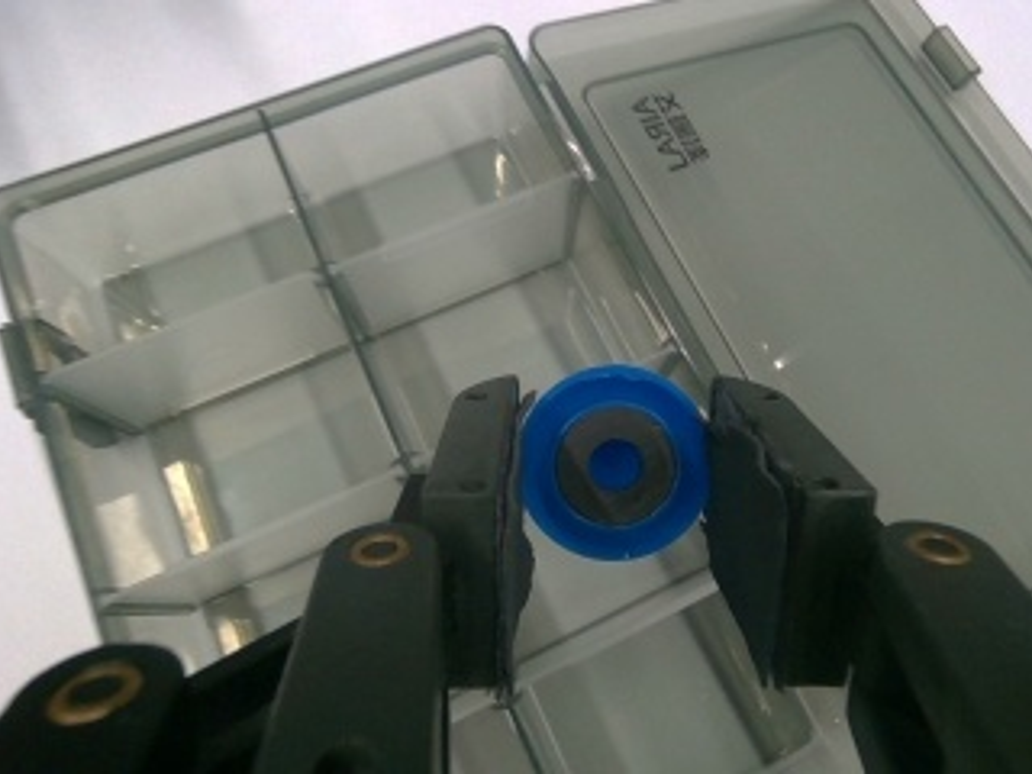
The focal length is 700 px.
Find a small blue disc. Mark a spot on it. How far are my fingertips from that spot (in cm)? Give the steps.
Where the fingertips would meet: pixel (609, 427), depth: about 11.2 cm
Small blue disc: pixel (611, 466), depth: about 8.9 cm
Ahead = object depth - fingertip depth = 8.9 - 11.2 = -2.3 cm
Right of the fingertips: about -0.2 cm
Down from the fingertips: about 0.3 cm
Distance = sqrt(ahead^2 + right^2 + down^2) = sqrt((-2.3)^2 + (-0.2)^2 + 0.3^2) = 2.3 cm
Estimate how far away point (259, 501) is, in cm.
18.1
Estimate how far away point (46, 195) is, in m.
0.161
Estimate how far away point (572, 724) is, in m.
0.168
